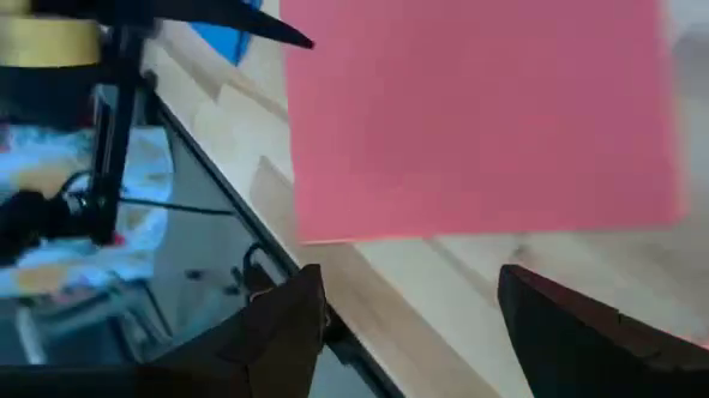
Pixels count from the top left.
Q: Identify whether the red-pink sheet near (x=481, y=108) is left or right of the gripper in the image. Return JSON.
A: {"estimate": "right"}
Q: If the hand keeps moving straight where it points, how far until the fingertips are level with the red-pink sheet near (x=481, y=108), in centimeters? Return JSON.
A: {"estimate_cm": 10.3}
